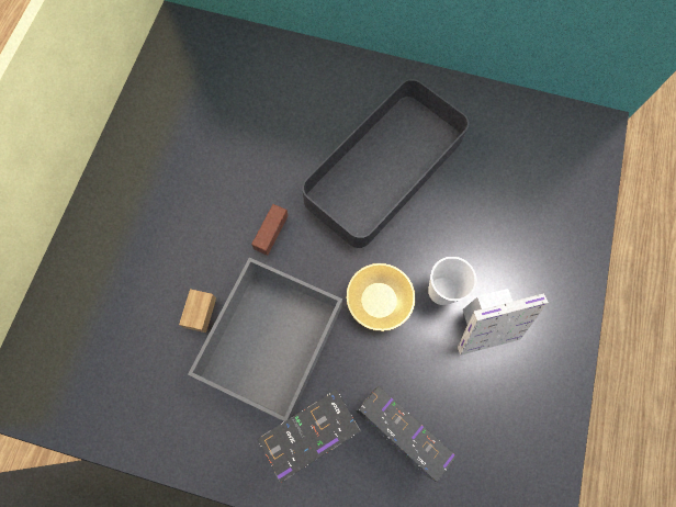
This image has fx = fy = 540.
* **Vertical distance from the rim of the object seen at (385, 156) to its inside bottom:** 5.7 centimeters
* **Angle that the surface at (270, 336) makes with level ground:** 0 degrees
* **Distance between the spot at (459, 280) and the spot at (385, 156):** 29.4 centimeters
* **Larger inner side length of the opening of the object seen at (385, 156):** 33.1 centimeters
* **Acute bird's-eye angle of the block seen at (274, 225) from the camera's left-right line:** 66 degrees
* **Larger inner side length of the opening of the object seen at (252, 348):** 21.0 centimeters
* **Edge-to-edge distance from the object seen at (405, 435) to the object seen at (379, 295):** 9.9 centimeters
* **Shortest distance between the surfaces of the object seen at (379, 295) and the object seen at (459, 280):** 2.8 centimeters
